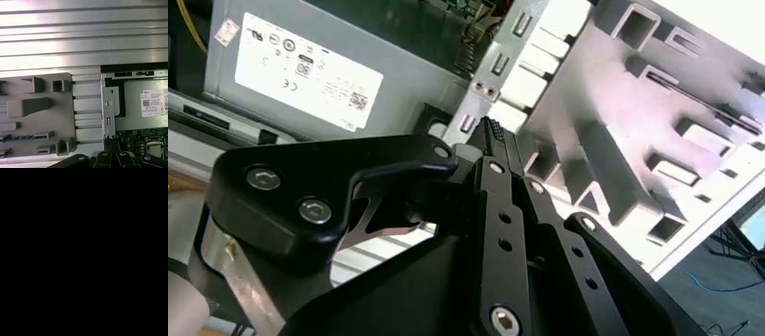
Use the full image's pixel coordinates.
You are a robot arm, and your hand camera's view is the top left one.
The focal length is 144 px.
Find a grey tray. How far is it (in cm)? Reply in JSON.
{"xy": [34, 119], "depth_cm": 36.8}
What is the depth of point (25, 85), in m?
0.369
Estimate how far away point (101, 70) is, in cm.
21.2
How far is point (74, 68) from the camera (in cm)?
38.1
